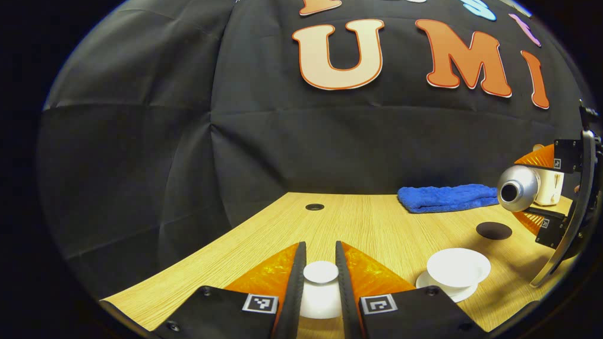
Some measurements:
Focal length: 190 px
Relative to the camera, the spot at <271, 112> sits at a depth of 64 cm.
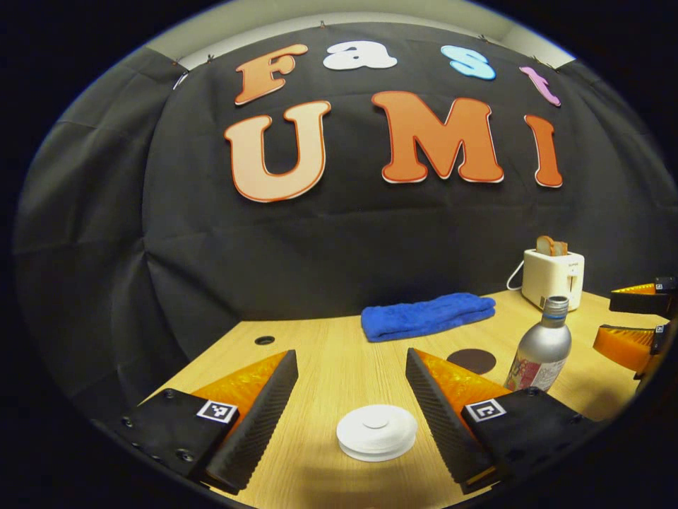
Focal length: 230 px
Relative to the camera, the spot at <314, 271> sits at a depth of 64 cm.
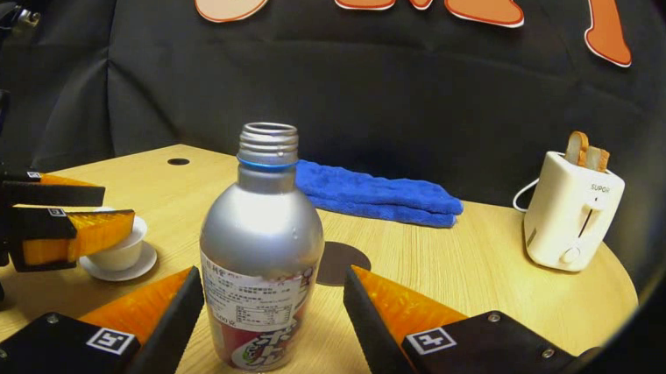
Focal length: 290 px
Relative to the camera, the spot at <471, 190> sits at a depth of 50 cm.
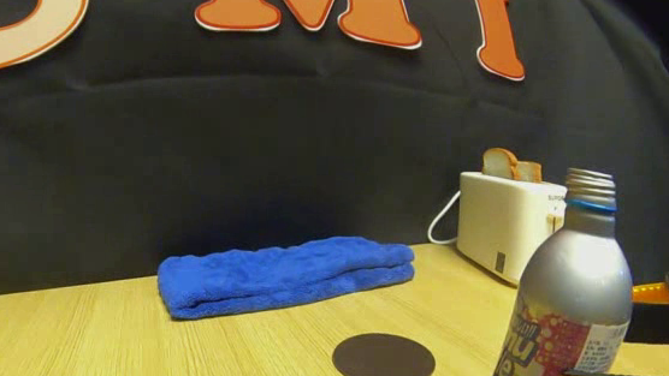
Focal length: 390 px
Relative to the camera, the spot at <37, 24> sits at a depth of 39 cm.
